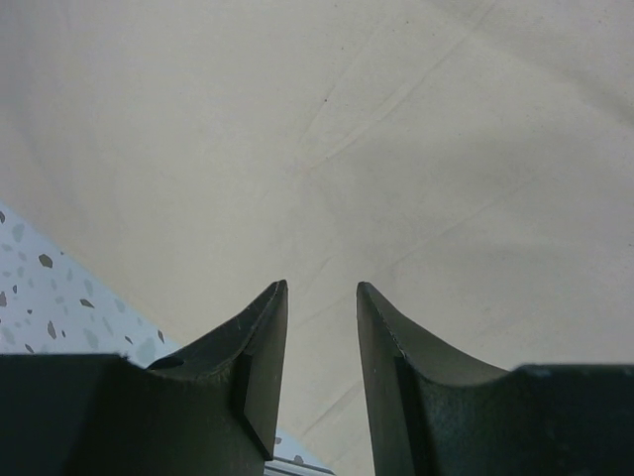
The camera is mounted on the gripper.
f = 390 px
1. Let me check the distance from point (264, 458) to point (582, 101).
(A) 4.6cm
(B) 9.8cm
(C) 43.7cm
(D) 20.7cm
D
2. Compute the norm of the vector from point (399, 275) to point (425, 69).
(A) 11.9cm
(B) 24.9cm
A
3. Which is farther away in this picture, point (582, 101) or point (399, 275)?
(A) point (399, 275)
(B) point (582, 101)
A
